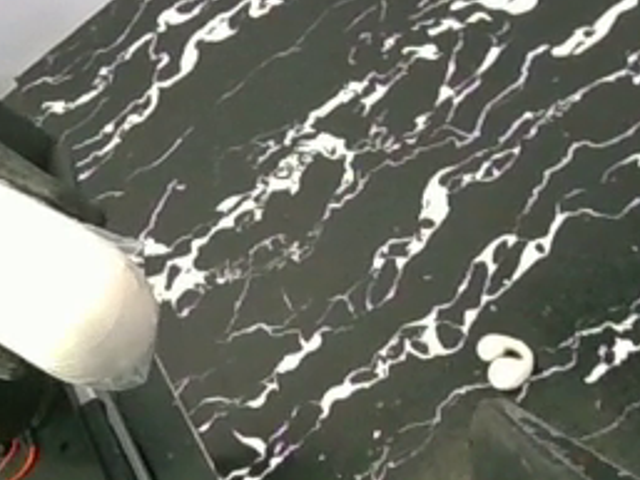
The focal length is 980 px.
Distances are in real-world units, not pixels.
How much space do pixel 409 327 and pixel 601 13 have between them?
0.20m

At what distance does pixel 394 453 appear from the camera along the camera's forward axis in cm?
46.6

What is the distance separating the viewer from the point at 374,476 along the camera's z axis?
0.47 m

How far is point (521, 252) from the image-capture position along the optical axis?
19.40 inches

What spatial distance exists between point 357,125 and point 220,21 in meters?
0.15

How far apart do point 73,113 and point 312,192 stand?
0.21 m

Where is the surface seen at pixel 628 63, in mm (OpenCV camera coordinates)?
(158, -90, 521)

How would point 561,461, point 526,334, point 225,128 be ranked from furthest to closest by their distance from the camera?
point 225,128 > point 526,334 > point 561,461

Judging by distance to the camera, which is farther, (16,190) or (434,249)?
(434,249)

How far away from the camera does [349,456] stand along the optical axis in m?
0.47

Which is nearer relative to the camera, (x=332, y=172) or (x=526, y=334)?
(x=526, y=334)

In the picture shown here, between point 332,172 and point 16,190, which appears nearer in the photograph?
point 16,190

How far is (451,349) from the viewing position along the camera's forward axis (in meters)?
0.48

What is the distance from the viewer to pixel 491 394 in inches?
18.21

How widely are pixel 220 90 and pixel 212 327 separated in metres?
0.17

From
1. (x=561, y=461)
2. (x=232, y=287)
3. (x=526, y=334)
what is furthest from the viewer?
(x=232, y=287)

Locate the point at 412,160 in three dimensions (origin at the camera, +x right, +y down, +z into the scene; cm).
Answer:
(4.9, -4.3, 54.5)

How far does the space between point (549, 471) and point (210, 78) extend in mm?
554

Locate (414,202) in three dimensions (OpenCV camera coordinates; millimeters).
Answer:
(50, -19, 531)

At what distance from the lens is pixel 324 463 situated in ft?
1.57

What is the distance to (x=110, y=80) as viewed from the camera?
2.220ft

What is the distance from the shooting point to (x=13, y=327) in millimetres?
159

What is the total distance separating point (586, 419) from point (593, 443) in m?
0.01
